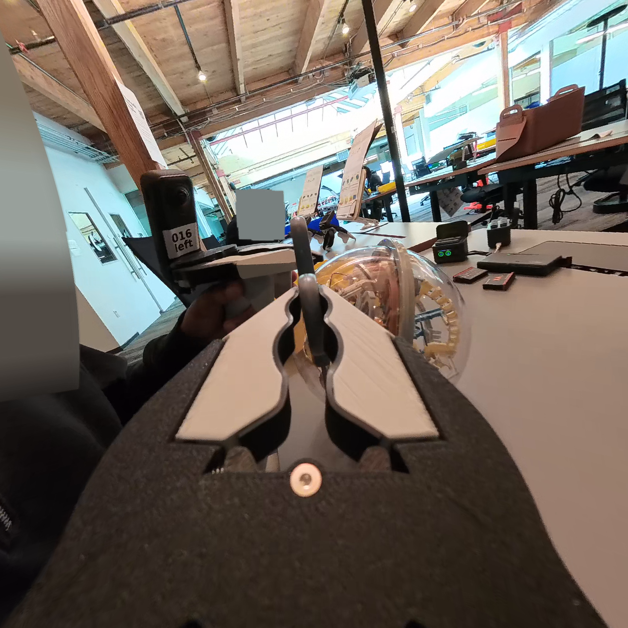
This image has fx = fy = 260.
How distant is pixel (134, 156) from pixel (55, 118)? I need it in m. Approximately 4.16 metres.
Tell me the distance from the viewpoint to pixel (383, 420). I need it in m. Approximately 0.07 metres.
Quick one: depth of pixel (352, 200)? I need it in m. Approximately 1.37 metres.
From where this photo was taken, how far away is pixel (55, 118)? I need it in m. Approximately 3.94 metres.
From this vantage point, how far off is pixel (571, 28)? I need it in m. Approximately 4.64 metres.
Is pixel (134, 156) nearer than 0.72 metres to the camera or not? No.
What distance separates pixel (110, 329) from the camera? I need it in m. Approximately 3.70 metres.
